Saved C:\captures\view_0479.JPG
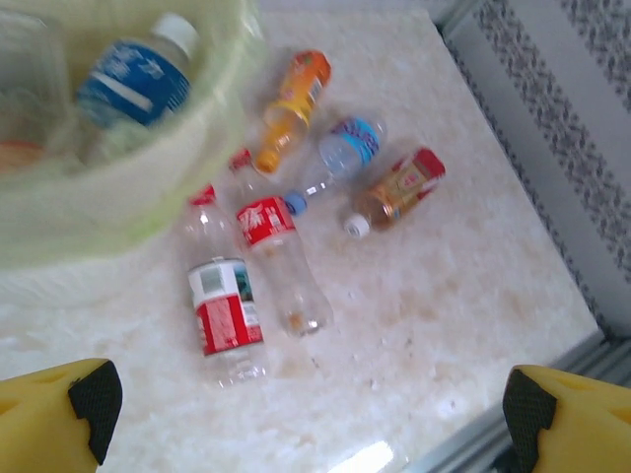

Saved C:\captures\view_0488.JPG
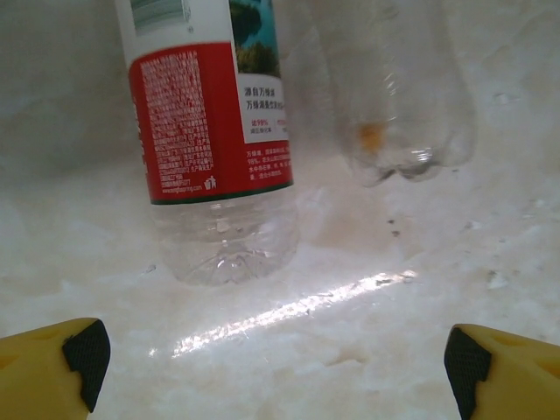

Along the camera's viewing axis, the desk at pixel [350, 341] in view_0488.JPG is 21 cm out.
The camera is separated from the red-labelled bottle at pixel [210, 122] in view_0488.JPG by 12 cm.
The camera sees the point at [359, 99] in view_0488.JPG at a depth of 19 cm.
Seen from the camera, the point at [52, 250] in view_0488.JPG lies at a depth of 18 cm.
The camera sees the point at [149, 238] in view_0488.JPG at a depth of 18 cm.
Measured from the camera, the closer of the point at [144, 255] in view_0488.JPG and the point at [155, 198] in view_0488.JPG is the point at [155, 198] in view_0488.JPG.
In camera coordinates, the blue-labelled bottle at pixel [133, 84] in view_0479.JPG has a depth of 23 cm.
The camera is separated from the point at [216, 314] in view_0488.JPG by 20 cm.
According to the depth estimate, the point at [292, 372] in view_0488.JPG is 21 cm from the camera.
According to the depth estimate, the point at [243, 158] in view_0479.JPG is 48 cm from the camera.
